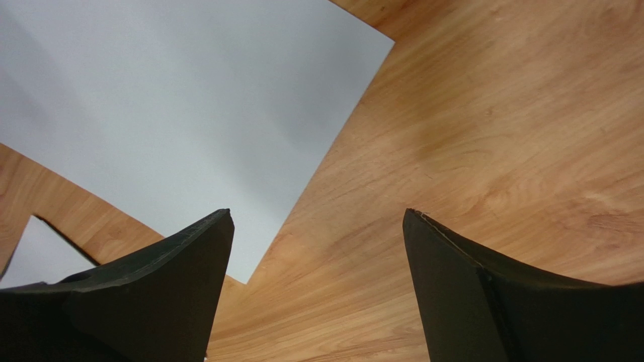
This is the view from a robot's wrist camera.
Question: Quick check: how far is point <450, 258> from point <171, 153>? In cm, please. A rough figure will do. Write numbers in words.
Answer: Eighteen centimetres

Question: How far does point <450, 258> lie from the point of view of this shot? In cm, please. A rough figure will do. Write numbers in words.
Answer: Ten centimetres

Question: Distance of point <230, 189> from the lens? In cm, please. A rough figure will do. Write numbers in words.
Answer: Twenty-one centimetres

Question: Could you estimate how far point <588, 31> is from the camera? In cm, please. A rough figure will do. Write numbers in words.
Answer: Twelve centimetres

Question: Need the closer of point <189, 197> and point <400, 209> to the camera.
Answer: Point <400, 209>

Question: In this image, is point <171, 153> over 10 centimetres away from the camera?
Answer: Yep

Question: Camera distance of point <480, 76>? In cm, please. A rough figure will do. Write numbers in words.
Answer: Fourteen centimetres

